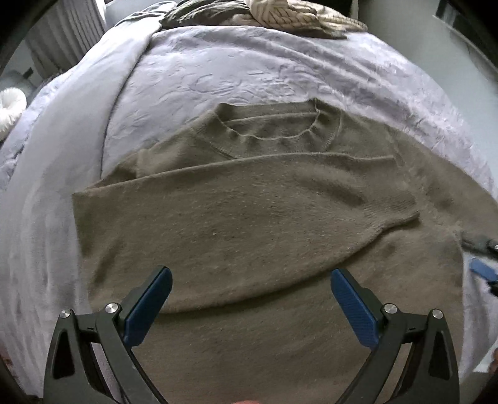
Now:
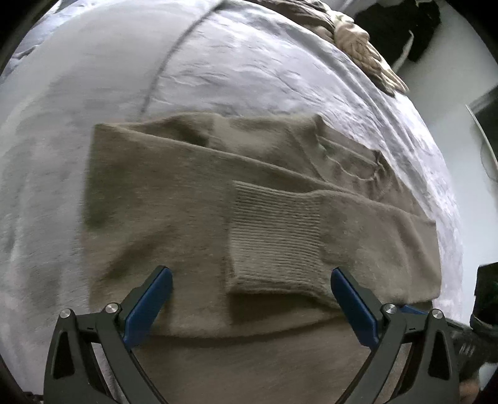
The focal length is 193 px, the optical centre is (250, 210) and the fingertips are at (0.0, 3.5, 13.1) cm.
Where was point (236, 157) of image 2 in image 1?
[149, 177]
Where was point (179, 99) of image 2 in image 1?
[120, 151]
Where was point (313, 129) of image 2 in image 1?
[216, 119]
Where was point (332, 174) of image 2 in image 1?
[247, 148]
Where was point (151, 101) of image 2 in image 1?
[104, 161]
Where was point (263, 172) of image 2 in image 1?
[169, 179]
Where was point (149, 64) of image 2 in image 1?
[96, 134]
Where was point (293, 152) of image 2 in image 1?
[199, 149]
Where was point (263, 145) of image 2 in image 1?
[171, 157]
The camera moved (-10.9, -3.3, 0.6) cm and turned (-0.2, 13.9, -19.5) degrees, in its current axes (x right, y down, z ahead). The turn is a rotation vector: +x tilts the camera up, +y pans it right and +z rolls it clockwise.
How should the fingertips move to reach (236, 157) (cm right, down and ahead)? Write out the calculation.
In image 1: (149, 177)
Lens distortion: too large to triangulate
Depth by eye ~ 13.7 cm
Right of the camera = (x - centre x) * depth / focal length = (236 - 250) * 13.7 / 193 = -1.0 cm
Down from the camera = (y - centre y) * depth / focal length = (157 - 210) * 13.7 / 193 = -3.8 cm
From the fingertips = (right, down, depth) - fingertips = (-1.0, -3.8, 13.7) - (0.0, 3.5, 13.1) = (-1.0, -7.3, 0.6) cm
Between the fingers? no
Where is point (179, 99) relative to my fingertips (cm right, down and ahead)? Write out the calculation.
In image 1: (120, 151)
Lens distortion: too large to triangulate
Depth by eye ~ 14.7 cm
Right of the camera ~ -6.6 cm
Down from the camera ~ -10.2 cm
From the fingertips = (right, down, depth) - fingertips = (-6.6, -10.2, 14.7) - (0.0, 3.5, 13.1) = (-6.6, -13.7, 1.6) cm
Between the fingers? no
